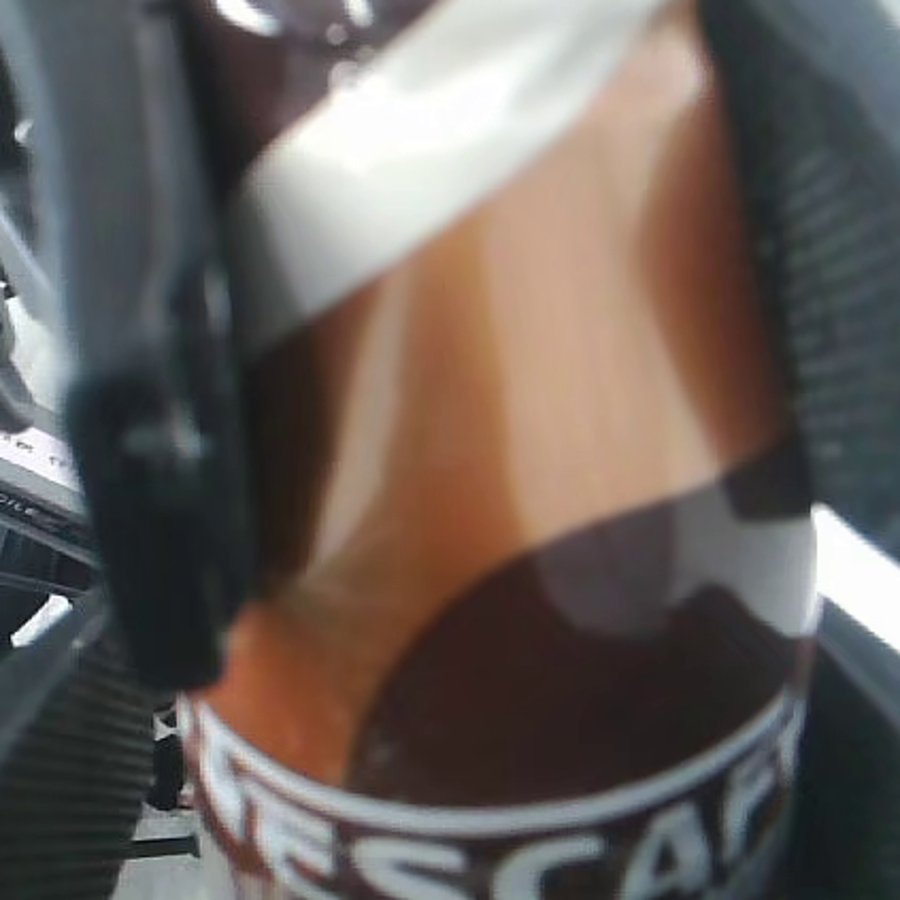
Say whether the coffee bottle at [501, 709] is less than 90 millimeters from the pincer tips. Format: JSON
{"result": true}
